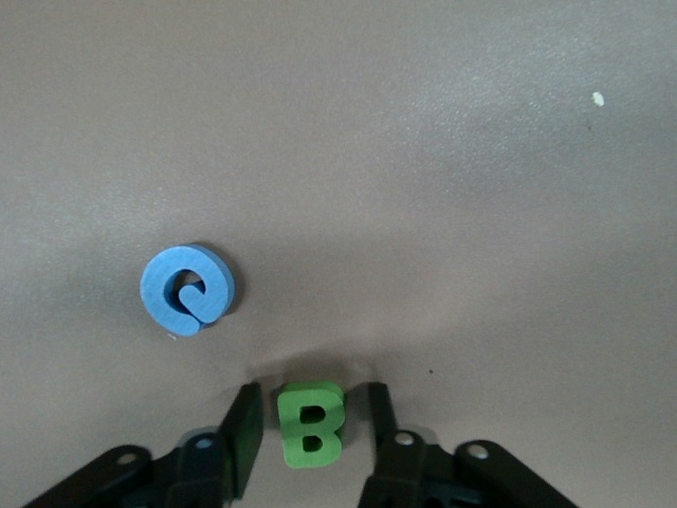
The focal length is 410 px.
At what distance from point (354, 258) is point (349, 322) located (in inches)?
0.95

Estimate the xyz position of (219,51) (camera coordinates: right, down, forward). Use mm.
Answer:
(-43, -72, 143)

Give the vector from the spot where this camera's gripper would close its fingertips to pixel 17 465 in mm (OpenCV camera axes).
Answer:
(-122, 26, 3)

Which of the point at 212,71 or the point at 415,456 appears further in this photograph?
the point at 212,71

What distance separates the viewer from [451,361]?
0.155 m

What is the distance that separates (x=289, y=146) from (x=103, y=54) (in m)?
0.073

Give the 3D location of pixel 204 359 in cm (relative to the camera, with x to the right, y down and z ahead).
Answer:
(-5.3, 4.0, 15.8)

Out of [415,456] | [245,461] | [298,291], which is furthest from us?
[298,291]

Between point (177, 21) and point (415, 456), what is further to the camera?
point (177, 21)

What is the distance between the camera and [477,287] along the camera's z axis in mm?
151

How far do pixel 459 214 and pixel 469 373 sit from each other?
6.1 centimetres

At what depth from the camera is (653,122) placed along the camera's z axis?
0.466 ft

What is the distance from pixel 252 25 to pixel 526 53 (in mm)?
95

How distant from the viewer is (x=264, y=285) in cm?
15.3

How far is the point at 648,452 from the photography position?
0.520 ft

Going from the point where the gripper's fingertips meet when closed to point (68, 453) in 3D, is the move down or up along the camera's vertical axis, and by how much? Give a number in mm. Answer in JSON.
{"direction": "down", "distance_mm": 21}

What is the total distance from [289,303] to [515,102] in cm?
10.8

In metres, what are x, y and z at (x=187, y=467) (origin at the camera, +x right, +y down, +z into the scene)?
(-0.039, 0.054, 0.104)

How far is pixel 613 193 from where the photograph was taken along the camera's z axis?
14.6 cm

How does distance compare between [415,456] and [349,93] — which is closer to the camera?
[415,456]

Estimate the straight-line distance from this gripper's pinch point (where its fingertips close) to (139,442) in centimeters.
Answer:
7.3

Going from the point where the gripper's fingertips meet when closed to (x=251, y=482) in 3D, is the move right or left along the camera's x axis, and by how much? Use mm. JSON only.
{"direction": "left", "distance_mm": 26}

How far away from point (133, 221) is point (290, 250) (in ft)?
0.195

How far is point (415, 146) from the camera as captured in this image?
145mm

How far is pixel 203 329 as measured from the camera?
0.157 meters

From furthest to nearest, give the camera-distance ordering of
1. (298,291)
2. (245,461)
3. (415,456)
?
1. (298,291)
2. (245,461)
3. (415,456)

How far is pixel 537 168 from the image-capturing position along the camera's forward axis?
0.145 meters
